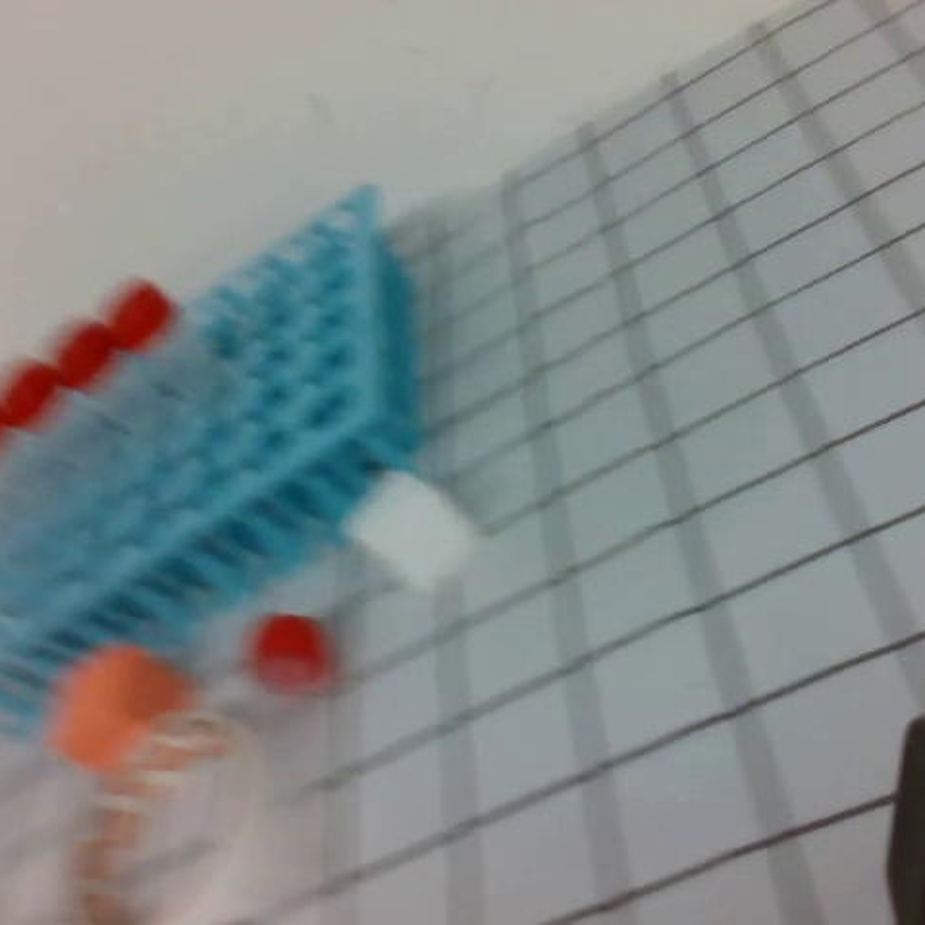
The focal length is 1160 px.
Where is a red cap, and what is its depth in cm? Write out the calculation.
Location: (141, 313)
Edge pixels: (114, 336), (165, 295)
Span in pixels = √((165 − 114)² + (336 − 295)²) = 65 px
Physical span ≈ 2.5 cm
Distance from the camera = focal length × physical span / span in pixels = 1160 × 2.5 / 65 = 44.6 cm
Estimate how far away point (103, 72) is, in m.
0.527
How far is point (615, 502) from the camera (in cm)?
37.5
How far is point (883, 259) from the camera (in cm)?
37.9
